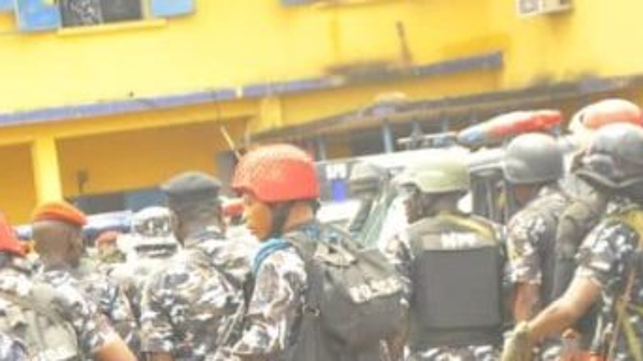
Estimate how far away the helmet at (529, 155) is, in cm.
825.0
